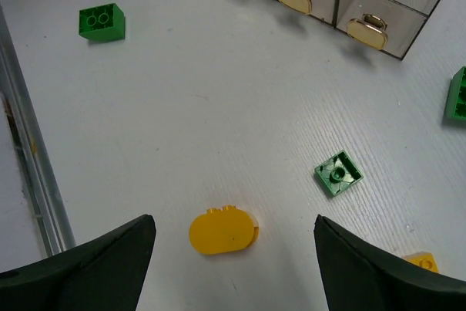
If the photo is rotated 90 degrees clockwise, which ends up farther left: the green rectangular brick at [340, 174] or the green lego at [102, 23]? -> the green rectangular brick
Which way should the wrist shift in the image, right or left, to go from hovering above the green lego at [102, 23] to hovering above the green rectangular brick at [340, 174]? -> right
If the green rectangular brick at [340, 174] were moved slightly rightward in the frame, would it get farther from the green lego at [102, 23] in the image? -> yes
